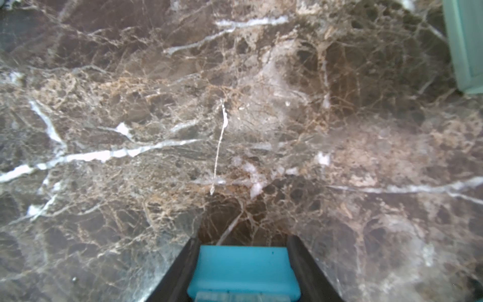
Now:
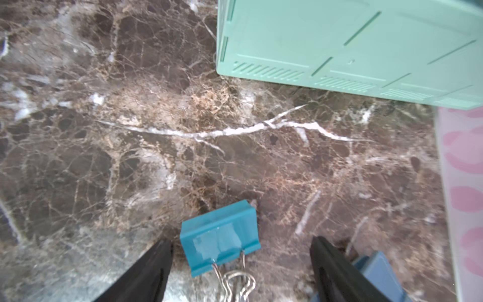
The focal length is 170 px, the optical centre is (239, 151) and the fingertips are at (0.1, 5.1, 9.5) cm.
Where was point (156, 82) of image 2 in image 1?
[383, 123]
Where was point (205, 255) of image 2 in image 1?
out of view
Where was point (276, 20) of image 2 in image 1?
out of view
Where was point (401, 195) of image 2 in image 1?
out of view
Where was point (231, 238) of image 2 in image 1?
out of view
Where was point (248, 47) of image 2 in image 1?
out of view
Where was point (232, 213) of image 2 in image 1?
out of view
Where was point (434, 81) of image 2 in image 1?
out of view
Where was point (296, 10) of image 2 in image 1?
out of view
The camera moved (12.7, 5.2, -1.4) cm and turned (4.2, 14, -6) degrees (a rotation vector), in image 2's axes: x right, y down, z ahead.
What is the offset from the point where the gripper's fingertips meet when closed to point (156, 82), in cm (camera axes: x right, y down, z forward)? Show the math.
Same point in image 1: (383, 123)
Lens distortion: small
With the camera's turn undone = (383, 123) rotated by (-4.2, -14, 6) degrees = (323, 150)
Disparity in x = 323 − 156 = 167 px
Pixels from centre = 323 − 239 = 84 px
Depth = (focal length × move right − pixels from centre × move ahead) ÷ disparity = (170 × 12.7 − 84 × (-1.4)) ÷ 167 = (2159 − (-117.6)) ÷ 167 = 2276.6 ÷ 167 = 13.6 cm
Right of the camera ≈ -6.7 cm
Down from the camera ≈ -5.2 cm
Offset = (right, down, depth) − fingertips = (-6.7, -5.2, 13.6) − (0.1, 5.1, 9.5) = (-6.8, -10.3, 4.1) cm
Between the fingers? no
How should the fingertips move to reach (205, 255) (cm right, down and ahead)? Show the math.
Same point in image 1: out of view, so can't triangulate
Depth ≈ 11.1 cm
Right of the camera ≈ -2.2 cm
Down from the camera ≈ 6.4 cm
Offset = (right, down, depth) − fingertips = (-2.2, 6.4, 11.1) − (0.1, 5.1, 9.5) = (-2.3, 1.3, 1.6) cm
Between the fingers? no
